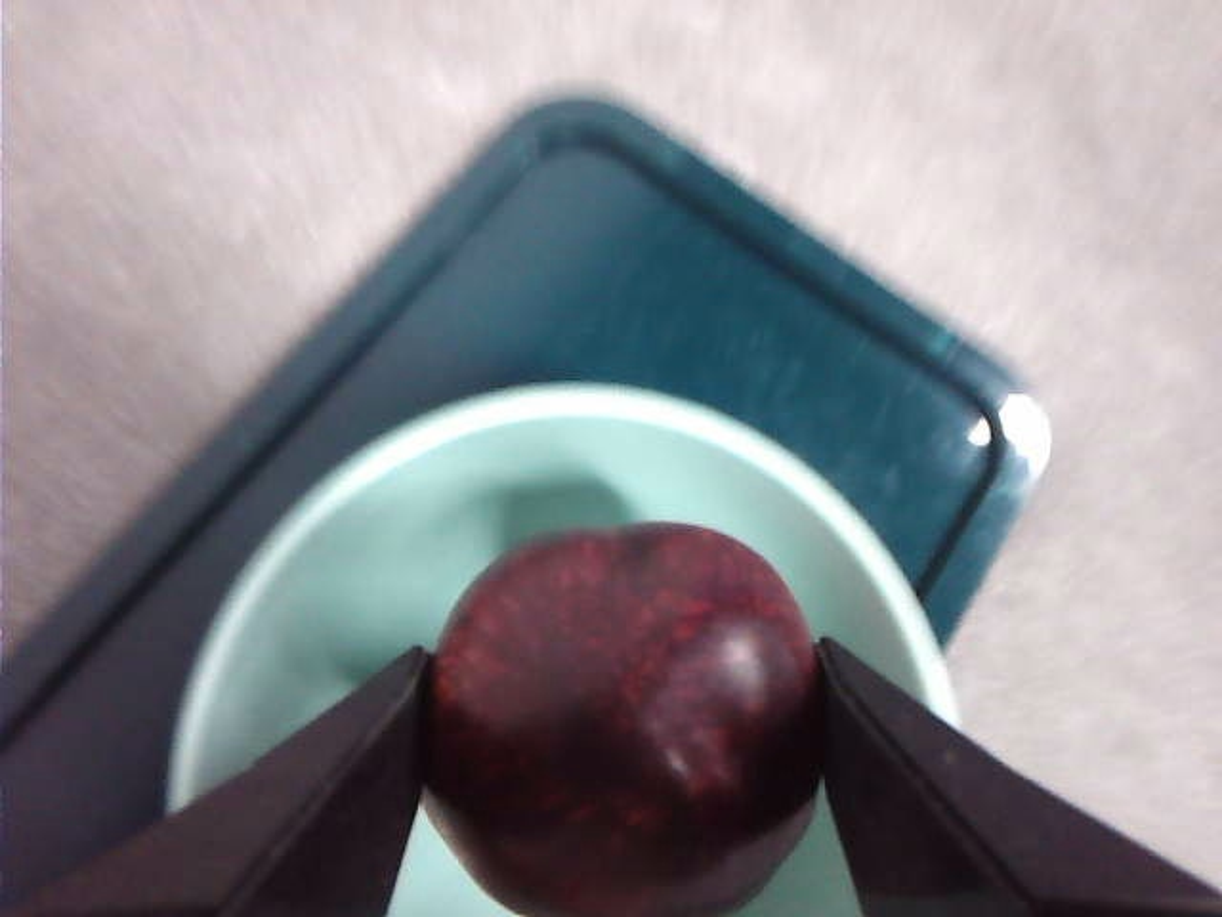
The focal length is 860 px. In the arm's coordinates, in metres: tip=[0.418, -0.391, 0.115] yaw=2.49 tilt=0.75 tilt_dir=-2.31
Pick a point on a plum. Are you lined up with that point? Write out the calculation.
Plum: at (627, 736)
Where the gripper would land, going straight down: (632, 668)
Error right in the picture ≈ -0.003 m
Error up in the picture ≈ -0.011 m
Picture right, in the arm's axes = (cos(yaw), sin(yaw)) = (cos(2.49), sin(2.49)) = (-0.795, 0.606)
Picture up, in the arm's axes = (-sin(yaw), cos(yaw)) = (-0.606, -0.795)
Move = error right × picture right + error up × picture up = -0.003 × (-0.795, 0.606) + (-0.011) × (-0.606, -0.795) = (0.009, 0.007) m
Target = tip + move = (0.418, -0.391) + (0.009, 0.007) = (0.427, -0.384) m
Length of the move = √(0.009² + 0.007²) = 0.011 m
Lined up (within 0.02 m)? 0.011 < 0.02, so yes
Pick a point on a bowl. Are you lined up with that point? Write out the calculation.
Bowl: at (382, 535)
Where the gripper would land, going straight down: (632, 668)
Error right in the picture ≈ -0.043 m
Error up in the picture ≈ 0.029 m
Picture right, in the arm's axes = (cos(yaw), sin(yaw)) = (cos(2.49), sin(2.49)) = (-0.795, 0.606)
Picture up, in the arm's axes = (-sin(yaw), cos(yaw)) = (-0.606, -0.795)
Move = error right × picture right + error up × picture up = -0.043 × (-0.795, 0.606) + 0.029 × (-0.606, -0.795) = (0.017, -0.049) m
Target = tip + move = (0.418, -0.391) + (0.017, -0.049) = (0.435, -0.440) m
Length of the move = √(0.017² + (-0.049)²) = 0.052 m
Lined up (within 0.02 m)? 0.052 ≥ 0.02, so no
